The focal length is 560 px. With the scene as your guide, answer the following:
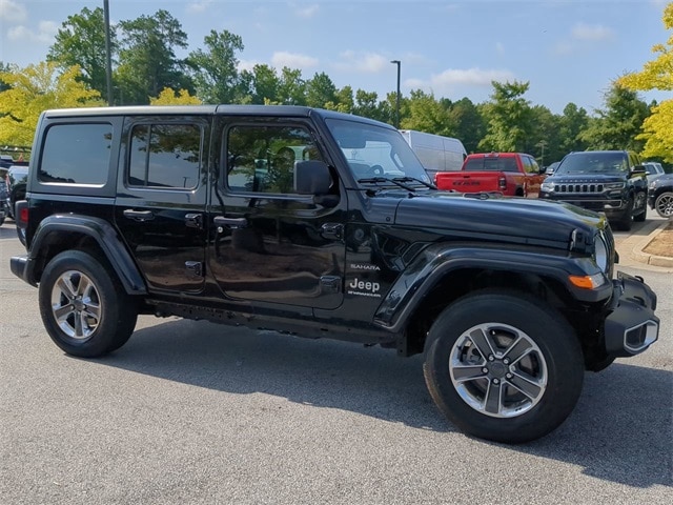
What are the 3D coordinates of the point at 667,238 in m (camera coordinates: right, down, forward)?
(6.43, -0.28, 10.97)

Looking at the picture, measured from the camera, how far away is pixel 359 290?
364 cm

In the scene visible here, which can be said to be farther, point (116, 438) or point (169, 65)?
point (169, 65)

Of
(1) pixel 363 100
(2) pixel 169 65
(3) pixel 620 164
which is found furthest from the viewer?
(2) pixel 169 65

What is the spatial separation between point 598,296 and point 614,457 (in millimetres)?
889

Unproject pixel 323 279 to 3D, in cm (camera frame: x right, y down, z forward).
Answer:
(-9, 18, 374)

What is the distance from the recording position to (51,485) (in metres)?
2.80

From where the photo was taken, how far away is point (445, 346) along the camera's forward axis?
331cm

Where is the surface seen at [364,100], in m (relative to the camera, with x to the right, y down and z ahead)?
(2.41, -13.17, 48.88)

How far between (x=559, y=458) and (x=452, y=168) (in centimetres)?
2261

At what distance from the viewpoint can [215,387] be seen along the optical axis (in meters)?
4.11

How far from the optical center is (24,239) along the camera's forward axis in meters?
5.18

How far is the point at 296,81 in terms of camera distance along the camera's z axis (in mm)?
59219

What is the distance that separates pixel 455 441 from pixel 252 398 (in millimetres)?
1420

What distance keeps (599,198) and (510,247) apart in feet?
34.0

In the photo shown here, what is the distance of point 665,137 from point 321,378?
11105mm

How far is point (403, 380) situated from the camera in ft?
14.1

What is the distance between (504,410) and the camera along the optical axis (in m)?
3.24

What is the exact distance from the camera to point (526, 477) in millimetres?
2891

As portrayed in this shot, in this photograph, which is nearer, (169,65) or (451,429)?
(451,429)

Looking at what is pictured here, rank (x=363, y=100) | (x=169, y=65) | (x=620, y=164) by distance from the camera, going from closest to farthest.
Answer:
(x=620, y=164) < (x=363, y=100) < (x=169, y=65)

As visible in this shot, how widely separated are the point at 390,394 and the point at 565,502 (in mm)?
1530

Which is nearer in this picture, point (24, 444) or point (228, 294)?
point (24, 444)
